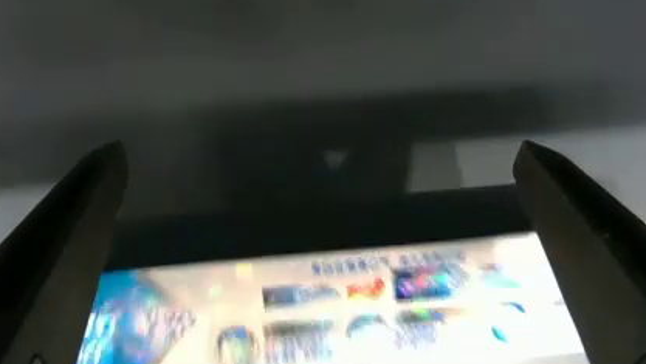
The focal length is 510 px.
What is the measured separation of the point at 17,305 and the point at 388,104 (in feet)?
0.426

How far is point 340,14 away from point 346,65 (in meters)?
0.018

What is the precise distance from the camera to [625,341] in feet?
0.290

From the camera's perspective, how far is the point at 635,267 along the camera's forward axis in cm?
9.0

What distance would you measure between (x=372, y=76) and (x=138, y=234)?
95 millimetres

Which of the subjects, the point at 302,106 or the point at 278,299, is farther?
the point at 302,106

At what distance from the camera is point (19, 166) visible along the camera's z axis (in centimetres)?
16.2

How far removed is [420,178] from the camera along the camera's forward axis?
0.572 ft

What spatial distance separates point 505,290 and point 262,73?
0.331 ft

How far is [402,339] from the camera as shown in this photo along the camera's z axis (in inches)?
5.03

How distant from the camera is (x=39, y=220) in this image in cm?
9.0

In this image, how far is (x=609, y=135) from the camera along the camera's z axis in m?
0.180

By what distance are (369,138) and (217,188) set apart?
0.054 m

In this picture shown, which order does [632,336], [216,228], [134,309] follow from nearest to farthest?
[632,336] < [134,309] < [216,228]

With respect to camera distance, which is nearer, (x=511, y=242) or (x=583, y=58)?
(x=511, y=242)

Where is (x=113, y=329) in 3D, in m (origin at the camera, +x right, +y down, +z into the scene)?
(-0.053, 0.037, 0.124)

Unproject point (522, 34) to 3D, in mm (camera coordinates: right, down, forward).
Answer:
(69, -51, 182)

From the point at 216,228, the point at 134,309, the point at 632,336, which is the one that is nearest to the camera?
the point at 632,336

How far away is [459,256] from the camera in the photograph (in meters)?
0.134

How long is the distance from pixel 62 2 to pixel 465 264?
0.155m

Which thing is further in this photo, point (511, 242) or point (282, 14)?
point (282, 14)

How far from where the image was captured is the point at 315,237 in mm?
171

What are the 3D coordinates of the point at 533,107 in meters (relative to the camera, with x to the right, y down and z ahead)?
(0.071, -0.025, 0.180)
